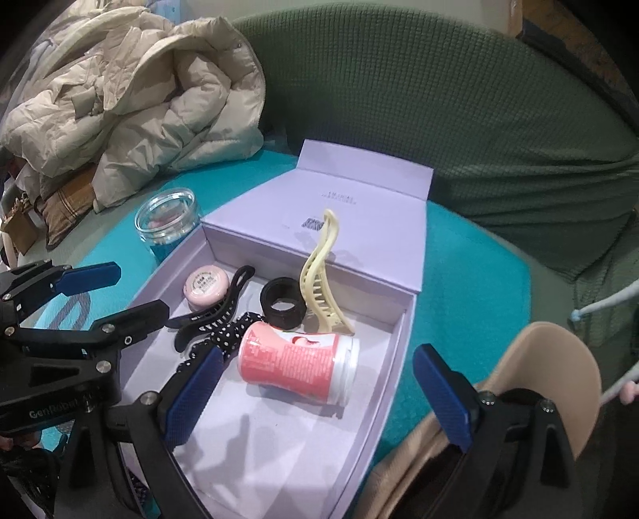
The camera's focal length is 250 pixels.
In this image, which is closer: the pink round compact at 206,293 or the pink bottle at 295,363? Tell me briefly. The pink bottle, I think.
Any idea how far the spot at pixel 495,329 is from the pink round compact at 206,293? Tell me briefly. About 310 millimeters, straight-line.
What's the camera's distance to the spot at pixel 195,236? Tell me briefly. Looks like 218 millimeters.
Tell me how far into the scene the spot at pixel 308,340 sits, measured from the camera. Tell me briefly. 166 millimeters, roughly.
Quick one: depth of the spot at pixel 304,441? Answer in a sentence. It's 160 millimeters away.
Are the camera and the spot at pixel 168,96 less than 140 millimeters apart? no
Tell me: the spot at pixel 311,170 or the spot at pixel 269,445, which is nearer the camera? Answer in a sentence. The spot at pixel 269,445 is nearer.
